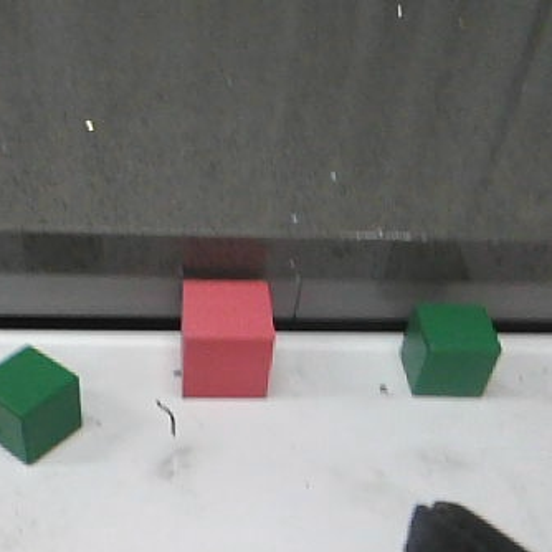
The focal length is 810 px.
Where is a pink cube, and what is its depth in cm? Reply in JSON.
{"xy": [227, 314], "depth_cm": 53.7}
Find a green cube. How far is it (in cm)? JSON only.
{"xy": [28, 404], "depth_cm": 49.2}
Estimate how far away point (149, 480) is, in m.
0.510
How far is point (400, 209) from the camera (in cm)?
57.3
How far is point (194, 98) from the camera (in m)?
0.694
